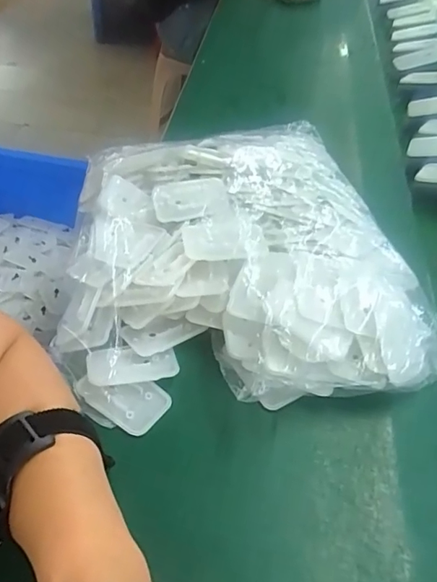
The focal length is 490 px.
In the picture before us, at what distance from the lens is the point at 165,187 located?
0.464 m

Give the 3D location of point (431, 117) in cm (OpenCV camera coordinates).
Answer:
(25.4, -20.9, 62.4)

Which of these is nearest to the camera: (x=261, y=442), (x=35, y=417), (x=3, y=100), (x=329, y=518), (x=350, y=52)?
(x=35, y=417)

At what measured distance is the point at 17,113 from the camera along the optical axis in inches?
73.75

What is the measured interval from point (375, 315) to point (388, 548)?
149mm

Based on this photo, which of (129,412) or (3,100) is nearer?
(129,412)

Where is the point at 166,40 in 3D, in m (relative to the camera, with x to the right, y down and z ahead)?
(-0.148, -0.707, 1.380)

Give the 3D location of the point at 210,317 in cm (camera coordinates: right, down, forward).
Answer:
(-0.7, 2.1, 39.5)

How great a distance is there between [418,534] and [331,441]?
2.86 inches

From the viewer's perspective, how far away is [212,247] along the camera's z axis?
0.401m

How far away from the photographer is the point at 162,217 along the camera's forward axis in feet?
1.488

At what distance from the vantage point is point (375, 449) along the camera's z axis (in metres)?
0.354

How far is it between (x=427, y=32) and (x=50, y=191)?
2.076 feet

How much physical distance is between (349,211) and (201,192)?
0.444 ft

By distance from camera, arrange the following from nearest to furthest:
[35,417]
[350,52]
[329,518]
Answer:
[35,417], [329,518], [350,52]

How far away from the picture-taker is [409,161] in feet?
1.894

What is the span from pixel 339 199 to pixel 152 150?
0.195 meters

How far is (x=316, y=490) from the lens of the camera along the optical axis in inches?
13.03

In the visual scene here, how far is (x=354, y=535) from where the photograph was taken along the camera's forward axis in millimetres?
314

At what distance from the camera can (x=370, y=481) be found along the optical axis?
33.9cm

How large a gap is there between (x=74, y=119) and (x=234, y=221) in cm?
163.9

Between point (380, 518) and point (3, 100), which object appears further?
point (3, 100)

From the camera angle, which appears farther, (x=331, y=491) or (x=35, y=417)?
(x=331, y=491)
